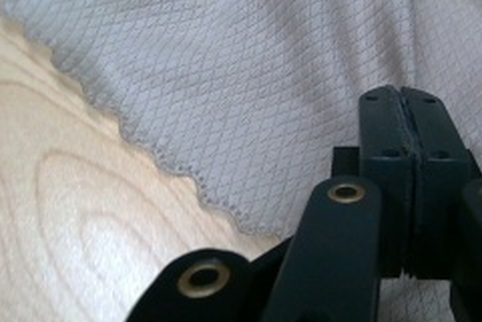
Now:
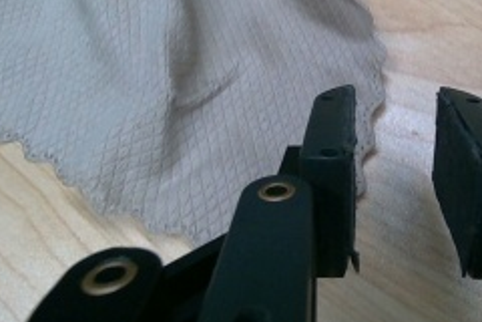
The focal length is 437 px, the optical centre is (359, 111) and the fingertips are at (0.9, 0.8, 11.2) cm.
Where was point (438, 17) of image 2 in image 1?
out of view
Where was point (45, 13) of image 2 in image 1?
[222, 8]
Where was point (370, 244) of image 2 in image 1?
out of view
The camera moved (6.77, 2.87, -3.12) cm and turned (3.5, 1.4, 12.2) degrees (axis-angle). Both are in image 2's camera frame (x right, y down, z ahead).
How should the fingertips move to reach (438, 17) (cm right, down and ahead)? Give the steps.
Same point in image 1: out of view, so can't triangulate
Depth ≈ 14.7 cm
Right of the camera = (x − centre x) × depth ÷ focal length = (438 − 359) × 14.7 ÷ 437 = 2.7 cm
Down from the camera = (y − centre y) × depth ÷ focal length = (17 − 111) × 14.7 ÷ 437 = -3.2 cm
From the fingertips = (right, down, depth) − fingertips = (2.7, -3.2, 14.7) − (0.9, 0.8, 11.2) = (1.8, -4.0, 3.5) cm
Between the fingers? no
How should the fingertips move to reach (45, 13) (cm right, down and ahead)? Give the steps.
Same point in image 1: (222, 8)
Lens distortion: small
Corrected for the turn = (222, 8) rotated by (-3.5, -1.4, -12.2) degrees = (196, 67)
Parallax in x = 196 − 45 = 151 px
Pixels from centre = 196 − 359 = -163 px
Depth = (focal length × move right − pixels from centre × move ahead) ÷ parallax = (437 × 6.77 − (-163) × (-3.12)) ÷ 151 = (2958.49 − 508.56) ÷ 151 = 2449.93 ÷ 151 = 16.2 cm
Right of the camera ≈ -11.8 cm
Down from the camera ≈ -3.7 cm
From the fingertips = (right, down, depth) − fingertips = (-11.8, -3.7, 16.2) − (0.9, 0.8, 11.2) = (-12.7, -4.5, 5.0) cm
Between the fingers? no
